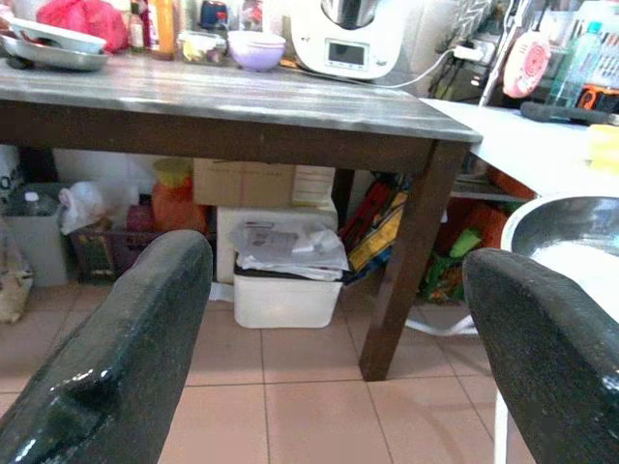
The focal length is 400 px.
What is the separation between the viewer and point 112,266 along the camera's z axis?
125.2 centimetres

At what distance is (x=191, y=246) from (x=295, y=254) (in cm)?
99.8

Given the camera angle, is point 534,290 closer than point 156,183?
Yes

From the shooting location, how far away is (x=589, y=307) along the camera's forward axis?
69mm

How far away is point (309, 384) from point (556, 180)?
0.770m

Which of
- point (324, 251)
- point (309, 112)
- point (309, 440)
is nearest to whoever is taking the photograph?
point (309, 112)

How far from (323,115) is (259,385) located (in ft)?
2.351

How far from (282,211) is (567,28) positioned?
2.974 ft

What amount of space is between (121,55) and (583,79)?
1.144m

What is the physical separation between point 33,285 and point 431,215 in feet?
3.907

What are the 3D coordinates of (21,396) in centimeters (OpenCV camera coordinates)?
(-4.1, 2.3, 5.5)

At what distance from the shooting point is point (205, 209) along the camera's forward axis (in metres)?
1.222

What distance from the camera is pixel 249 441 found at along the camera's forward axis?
0.891 m

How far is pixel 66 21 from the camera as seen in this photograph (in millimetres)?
832

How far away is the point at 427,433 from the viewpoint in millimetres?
961

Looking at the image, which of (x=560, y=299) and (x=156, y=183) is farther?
(x=156, y=183)

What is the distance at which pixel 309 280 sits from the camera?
3.545 feet

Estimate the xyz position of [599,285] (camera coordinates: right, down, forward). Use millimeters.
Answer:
(172, 33, 236)

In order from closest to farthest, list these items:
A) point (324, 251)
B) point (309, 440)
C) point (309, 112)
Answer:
point (309, 112), point (309, 440), point (324, 251)

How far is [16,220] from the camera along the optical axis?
107.5cm

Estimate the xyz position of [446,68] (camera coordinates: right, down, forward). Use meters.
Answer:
(0.406, -0.501, 1.198)

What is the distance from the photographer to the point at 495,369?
0.292 ft

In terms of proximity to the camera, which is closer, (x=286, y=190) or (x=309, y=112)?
(x=309, y=112)
